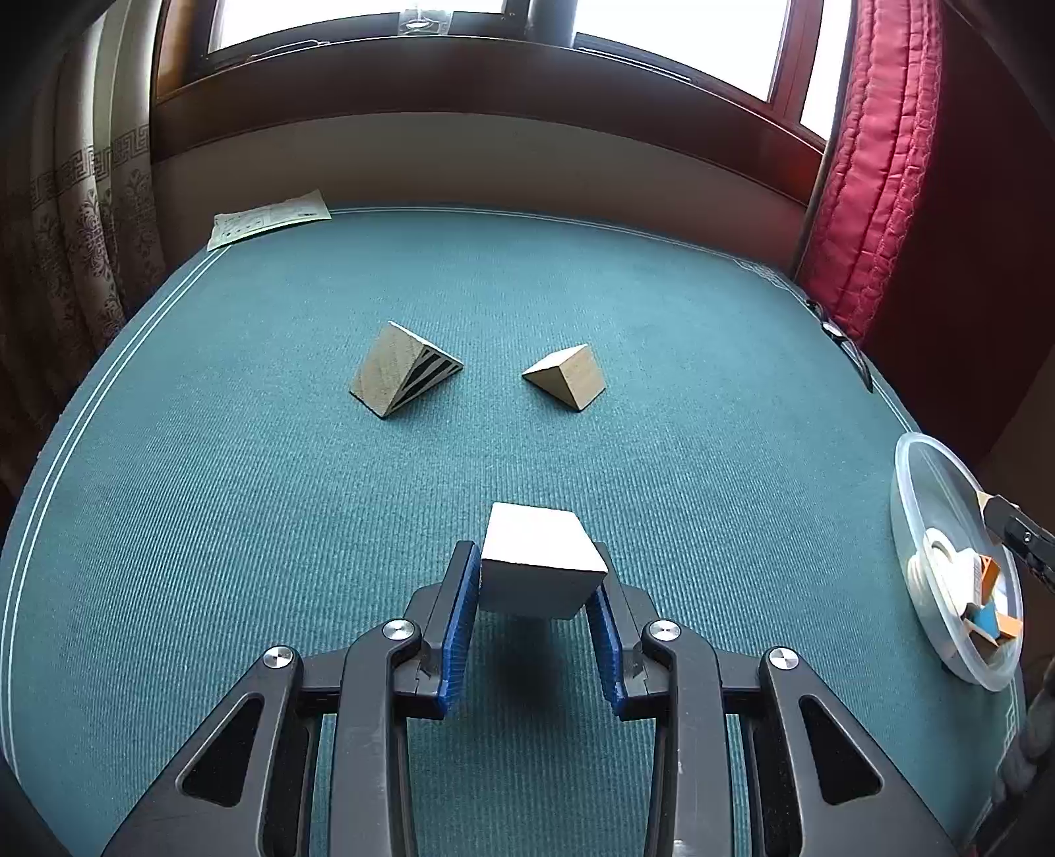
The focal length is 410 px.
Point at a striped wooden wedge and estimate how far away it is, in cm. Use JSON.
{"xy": [404, 371], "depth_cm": 18.4}
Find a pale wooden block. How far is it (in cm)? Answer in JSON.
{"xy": [541, 561], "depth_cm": 9.5}
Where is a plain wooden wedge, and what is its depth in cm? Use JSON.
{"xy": [568, 378], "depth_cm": 20.7}
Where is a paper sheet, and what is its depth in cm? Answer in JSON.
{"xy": [268, 218], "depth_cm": 33.8}
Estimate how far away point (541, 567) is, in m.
0.093
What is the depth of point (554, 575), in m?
0.095
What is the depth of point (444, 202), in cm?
45.7
